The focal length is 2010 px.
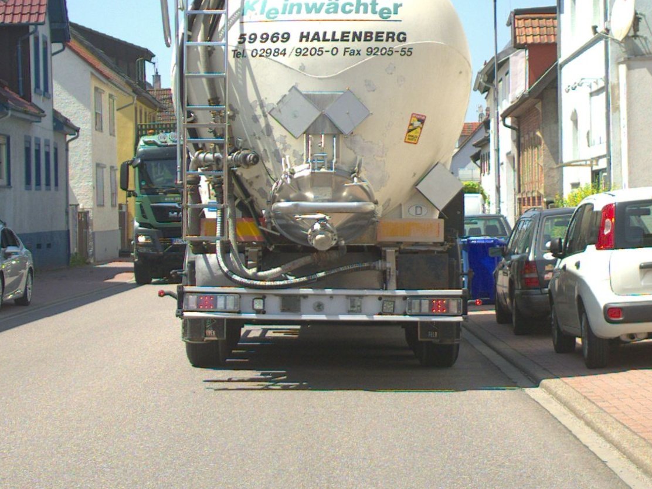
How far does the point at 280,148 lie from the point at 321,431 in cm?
327

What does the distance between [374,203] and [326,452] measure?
4.13 metres

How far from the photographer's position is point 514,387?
16634mm

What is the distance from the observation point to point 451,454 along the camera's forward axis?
39.7 feet

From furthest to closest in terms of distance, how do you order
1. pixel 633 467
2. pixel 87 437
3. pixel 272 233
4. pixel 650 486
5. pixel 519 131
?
pixel 519 131
pixel 272 233
pixel 87 437
pixel 633 467
pixel 650 486

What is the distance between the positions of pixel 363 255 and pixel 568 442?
6.13 m

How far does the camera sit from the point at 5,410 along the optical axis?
49.4 feet

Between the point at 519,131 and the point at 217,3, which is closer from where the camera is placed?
the point at 217,3

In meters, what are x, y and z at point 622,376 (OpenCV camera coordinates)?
(2.48, 1.09, 16.82)

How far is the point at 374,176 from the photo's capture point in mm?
15774

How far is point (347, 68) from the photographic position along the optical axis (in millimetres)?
15743

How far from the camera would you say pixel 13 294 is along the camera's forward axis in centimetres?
3224

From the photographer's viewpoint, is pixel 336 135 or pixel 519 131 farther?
pixel 519 131

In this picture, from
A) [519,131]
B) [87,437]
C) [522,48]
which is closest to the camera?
[87,437]

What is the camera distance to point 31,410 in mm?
14960

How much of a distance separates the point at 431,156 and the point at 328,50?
1.26 m

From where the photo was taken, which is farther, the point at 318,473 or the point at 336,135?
the point at 336,135

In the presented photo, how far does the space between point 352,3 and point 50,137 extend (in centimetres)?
4123

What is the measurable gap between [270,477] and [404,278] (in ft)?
17.8

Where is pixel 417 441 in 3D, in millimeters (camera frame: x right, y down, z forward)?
(573, 1233, 12661)

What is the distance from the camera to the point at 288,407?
14854 millimetres

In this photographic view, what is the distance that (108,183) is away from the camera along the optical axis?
71237 mm

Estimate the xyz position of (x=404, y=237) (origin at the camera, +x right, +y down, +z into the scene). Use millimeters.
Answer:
(638, -54, 16358)
